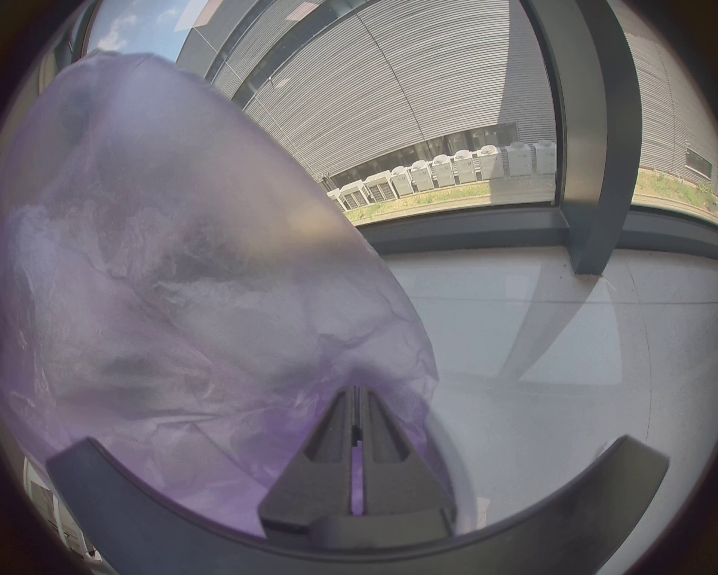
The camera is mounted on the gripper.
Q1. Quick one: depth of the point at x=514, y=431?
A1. 19.5 centimetres

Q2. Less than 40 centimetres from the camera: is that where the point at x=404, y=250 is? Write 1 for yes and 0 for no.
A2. 0

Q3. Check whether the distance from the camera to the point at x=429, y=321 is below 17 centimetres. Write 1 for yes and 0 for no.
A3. 0

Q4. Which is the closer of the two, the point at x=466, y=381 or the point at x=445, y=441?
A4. the point at x=445, y=441

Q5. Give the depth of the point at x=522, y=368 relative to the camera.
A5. 23.8 centimetres

